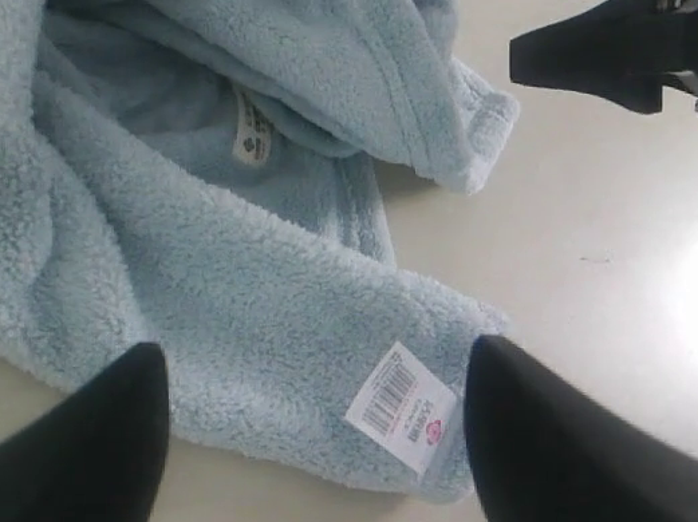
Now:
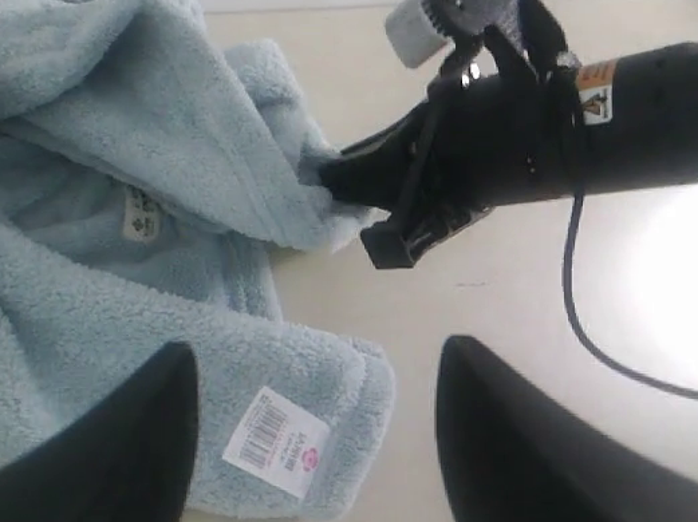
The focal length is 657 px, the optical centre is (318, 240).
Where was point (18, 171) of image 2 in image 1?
[126, 68]
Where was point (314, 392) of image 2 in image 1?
[439, 357]
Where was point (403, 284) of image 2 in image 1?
[523, 250]
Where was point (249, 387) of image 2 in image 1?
[369, 341]
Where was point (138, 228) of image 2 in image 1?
[249, 148]
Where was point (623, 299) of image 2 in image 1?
out of view
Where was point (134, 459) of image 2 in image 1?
on the gripper
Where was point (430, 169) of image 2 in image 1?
moved
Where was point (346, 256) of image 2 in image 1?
[463, 211]
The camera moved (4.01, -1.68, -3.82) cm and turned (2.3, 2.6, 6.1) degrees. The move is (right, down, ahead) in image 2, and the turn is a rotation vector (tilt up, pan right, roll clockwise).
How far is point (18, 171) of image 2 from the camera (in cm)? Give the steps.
Match in image 1: (126, 68)
Lens distortion: small
Corrected for the turn = (126, 68) rotated by (-2.3, -2.6, -6.1) degrees = (79, 116)
Parallax in x = 79 - 18 = 61 px
Pixels from centre = 79 - 318 = -239 px
Depth = (focal length * move right - pixels from centre * move ahead) / parallax = (657 * 4.01 - (-239) * (-3.82)) / 61 = (2634.57 - 912.98) / 61 = 1721.59 / 61 = 28.2 cm
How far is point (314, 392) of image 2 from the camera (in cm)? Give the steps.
Match in image 1: (439, 357)
Lens distortion: small
Corrected for the turn = (439, 357) rotated by (-2.3, -2.6, -6.1) degrees = (422, 371)
Parallax in x = 422 - 314 = 108 px
Pixels from centre = 422 - 318 = 104 px
Depth = (focal length * move right - pixels from centre * move ahead) / parallax = (657 * 4.01 - 104 * (-3.82)) / 108 = (2634.57 - (-397.28)) / 108 = 3031.85 / 108 = 28.1 cm
